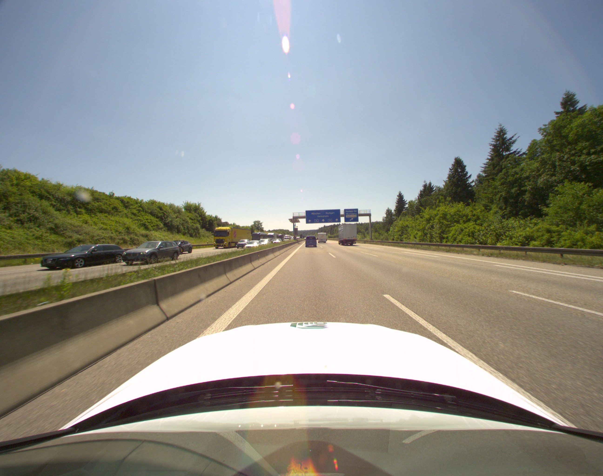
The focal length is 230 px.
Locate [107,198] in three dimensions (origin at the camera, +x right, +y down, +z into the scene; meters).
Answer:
(-31.55, -5.95, 35.83)

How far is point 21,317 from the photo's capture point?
2.27 meters

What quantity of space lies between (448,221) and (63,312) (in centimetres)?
3341

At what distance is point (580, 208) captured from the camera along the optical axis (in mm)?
16004

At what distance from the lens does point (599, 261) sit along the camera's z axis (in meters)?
10.2

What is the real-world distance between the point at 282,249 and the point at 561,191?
25098mm

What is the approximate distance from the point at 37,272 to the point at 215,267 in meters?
13.3

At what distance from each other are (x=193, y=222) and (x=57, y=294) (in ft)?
185

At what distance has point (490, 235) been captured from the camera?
851 inches

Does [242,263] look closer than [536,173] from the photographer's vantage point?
Yes

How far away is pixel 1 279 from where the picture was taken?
10494 millimetres

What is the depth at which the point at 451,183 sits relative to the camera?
66672 mm

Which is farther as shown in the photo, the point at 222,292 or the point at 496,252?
the point at 496,252

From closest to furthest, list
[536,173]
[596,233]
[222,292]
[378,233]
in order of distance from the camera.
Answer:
[222,292] → [596,233] → [536,173] → [378,233]

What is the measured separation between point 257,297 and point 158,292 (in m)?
2.20

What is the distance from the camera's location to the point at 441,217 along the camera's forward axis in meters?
30.6

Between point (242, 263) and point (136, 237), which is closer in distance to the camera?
point (242, 263)

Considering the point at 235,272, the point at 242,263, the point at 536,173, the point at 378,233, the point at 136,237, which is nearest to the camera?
the point at 235,272

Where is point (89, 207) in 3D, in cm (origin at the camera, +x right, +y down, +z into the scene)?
(-3012, -395, 3146)

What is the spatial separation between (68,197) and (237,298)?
1508 inches

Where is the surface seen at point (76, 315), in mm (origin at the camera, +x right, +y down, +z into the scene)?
(-2854, 962, 2804)

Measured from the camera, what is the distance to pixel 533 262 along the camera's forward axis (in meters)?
11.5

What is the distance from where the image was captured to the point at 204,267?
6298 millimetres
